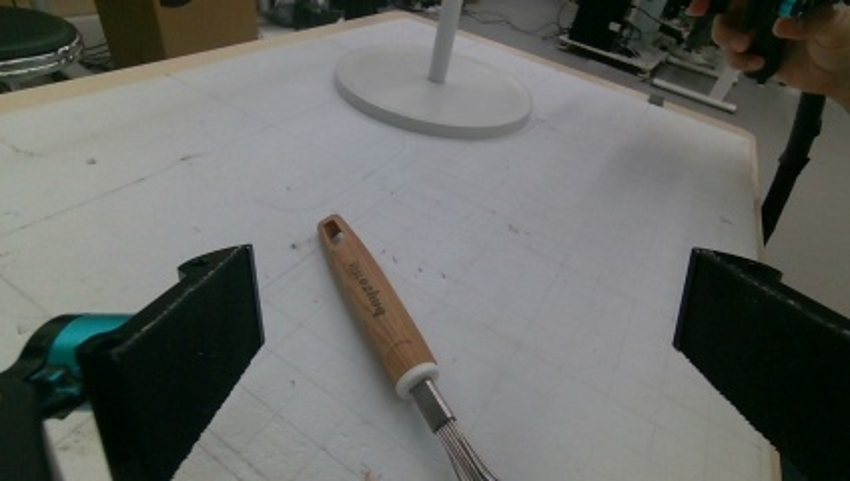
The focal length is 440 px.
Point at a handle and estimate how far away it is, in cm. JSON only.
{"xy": [397, 343], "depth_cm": 19.0}
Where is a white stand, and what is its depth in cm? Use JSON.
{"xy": [470, 103], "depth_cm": 43.0}
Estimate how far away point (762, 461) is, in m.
0.200
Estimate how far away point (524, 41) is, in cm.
271.0
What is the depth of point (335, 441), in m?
0.175
